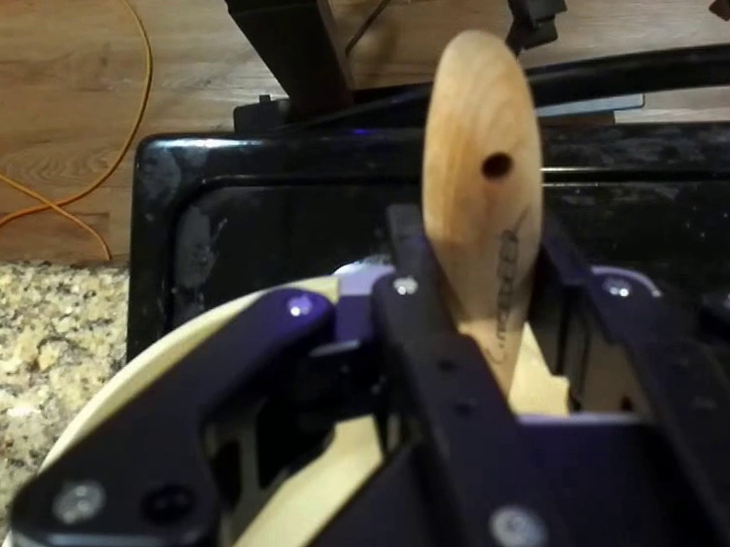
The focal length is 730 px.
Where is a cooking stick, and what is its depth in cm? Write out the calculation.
Position in the image: (480, 115)
Endpoints: (423, 218), (542, 218)
Apparent span = 542 - 423 = 119 px
Physical span ≈ 2.3 cm
Distance = focal length · physical span / apparent span = 730 · 2.3 / 119 = 14.1 cm
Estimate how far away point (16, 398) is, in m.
0.41
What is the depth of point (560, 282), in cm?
13.6
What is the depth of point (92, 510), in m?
0.08
